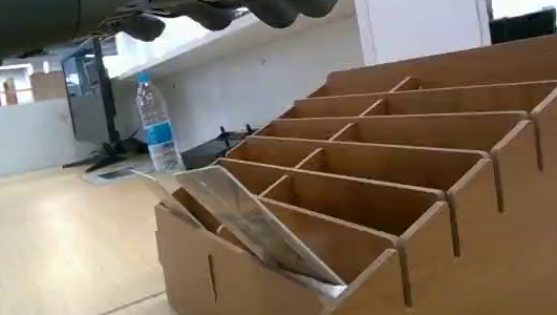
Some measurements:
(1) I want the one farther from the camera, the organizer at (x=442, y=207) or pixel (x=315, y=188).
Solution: pixel (x=315, y=188)
